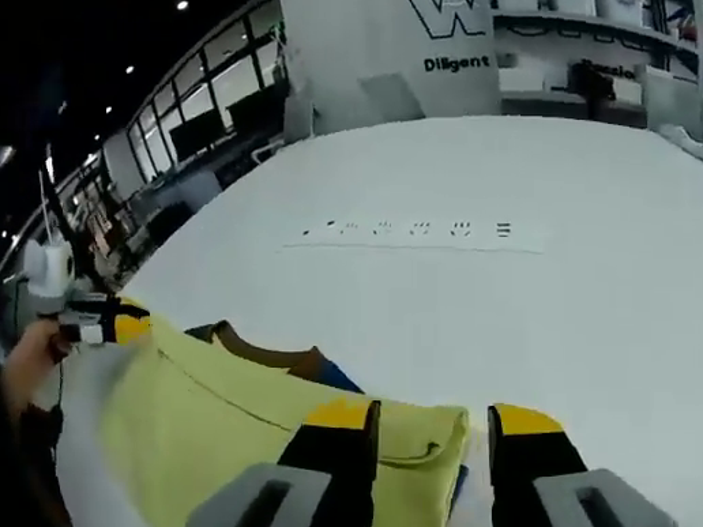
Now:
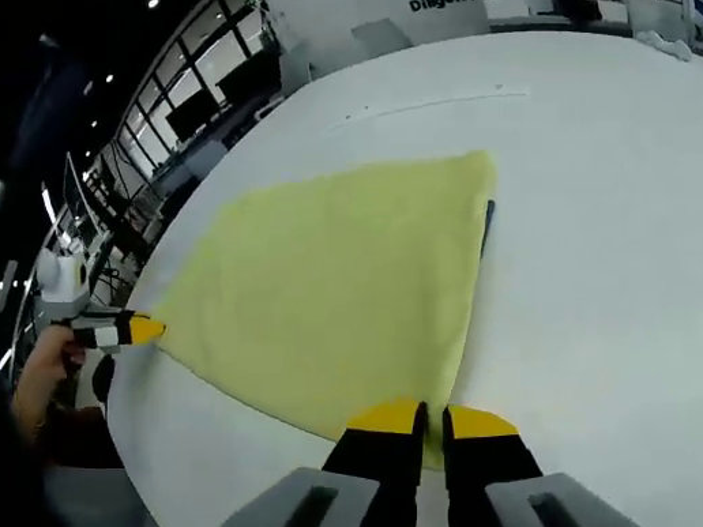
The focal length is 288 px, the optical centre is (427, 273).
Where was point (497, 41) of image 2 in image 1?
[509, 128]
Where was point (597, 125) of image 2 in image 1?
[632, 341]
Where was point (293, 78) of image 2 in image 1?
[296, 123]
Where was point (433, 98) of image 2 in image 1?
[414, 231]
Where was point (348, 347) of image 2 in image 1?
out of view
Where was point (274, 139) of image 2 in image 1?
[234, 223]
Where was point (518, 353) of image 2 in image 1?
out of view
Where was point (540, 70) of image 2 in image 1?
[560, 193]
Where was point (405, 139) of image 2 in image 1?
[357, 320]
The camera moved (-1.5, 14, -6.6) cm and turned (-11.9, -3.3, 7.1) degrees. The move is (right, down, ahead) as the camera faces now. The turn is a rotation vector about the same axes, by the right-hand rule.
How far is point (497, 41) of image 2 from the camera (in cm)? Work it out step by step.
In image 1: (509, 128)
Lens distortion: too large to triangulate
Depth by eye: about 53.9 cm
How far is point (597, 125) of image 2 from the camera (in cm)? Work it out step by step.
In image 1: (632, 341)
Lens distortion: too large to triangulate
Depth by eye: about 21.7 cm
